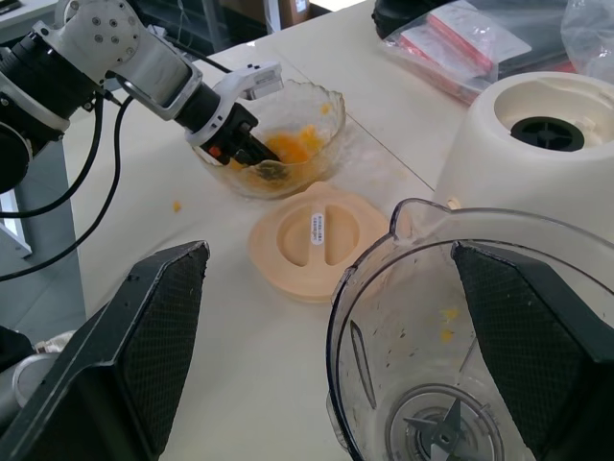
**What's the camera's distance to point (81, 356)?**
It's roughly 56 mm from the lens.

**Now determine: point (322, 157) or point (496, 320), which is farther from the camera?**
I think point (322, 157).

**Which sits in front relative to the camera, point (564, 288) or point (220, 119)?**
The nearer one is point (564, 288).

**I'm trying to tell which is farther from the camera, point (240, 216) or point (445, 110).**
Looks like point (445, 110).

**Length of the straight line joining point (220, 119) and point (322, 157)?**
About 111 mm.

